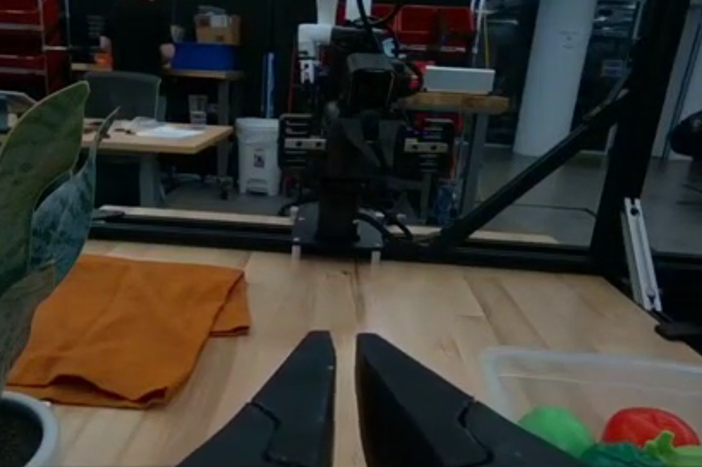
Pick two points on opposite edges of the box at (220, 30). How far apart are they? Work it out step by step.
Physical span ≈ 33.1 cm
Edge pixels: (196, 30), (239, 30)
Span in pixels = 239 − 196 = 43 px
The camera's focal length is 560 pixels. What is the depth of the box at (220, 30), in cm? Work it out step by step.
Distance = focal length × physical span / span in pixels = 560 × 33.1 / 43 = 431.1 cm
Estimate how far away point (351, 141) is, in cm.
55.0
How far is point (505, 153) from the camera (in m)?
5.297
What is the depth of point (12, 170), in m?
0.171
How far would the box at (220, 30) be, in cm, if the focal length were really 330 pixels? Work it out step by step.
Distance = focal length × physical span / span in pixels = 330 × 33.1 / 43 = 254.0 cm
